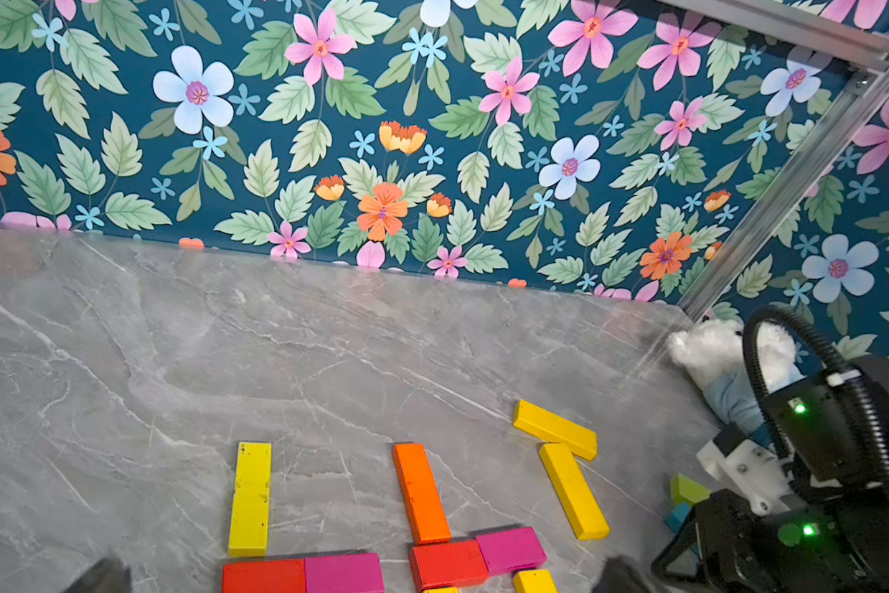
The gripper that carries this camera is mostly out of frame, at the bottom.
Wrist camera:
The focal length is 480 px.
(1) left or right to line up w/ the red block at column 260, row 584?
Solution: left
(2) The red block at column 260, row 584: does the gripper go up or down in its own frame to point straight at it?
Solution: down
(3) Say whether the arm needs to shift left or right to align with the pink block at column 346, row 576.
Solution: left
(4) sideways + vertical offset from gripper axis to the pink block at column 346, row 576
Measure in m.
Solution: left by 0.021, down by 0.253
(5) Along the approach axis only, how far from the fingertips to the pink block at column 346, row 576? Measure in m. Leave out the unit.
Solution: 0.182
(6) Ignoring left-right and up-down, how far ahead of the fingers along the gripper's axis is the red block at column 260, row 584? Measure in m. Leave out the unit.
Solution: 0.166
